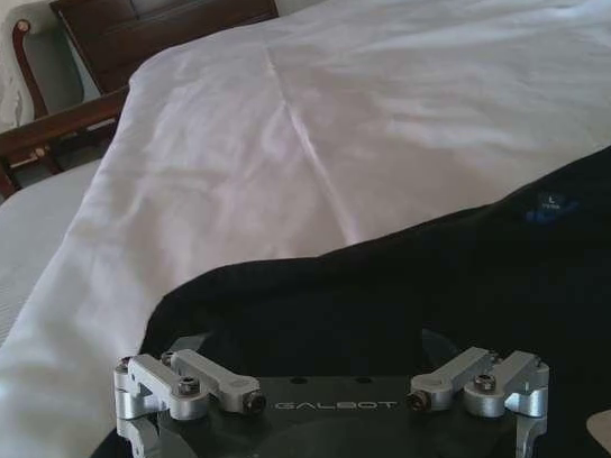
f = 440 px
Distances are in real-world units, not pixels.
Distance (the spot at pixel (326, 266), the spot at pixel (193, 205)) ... 21cm.
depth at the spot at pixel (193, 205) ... 42cm.
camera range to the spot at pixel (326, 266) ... 25cm.
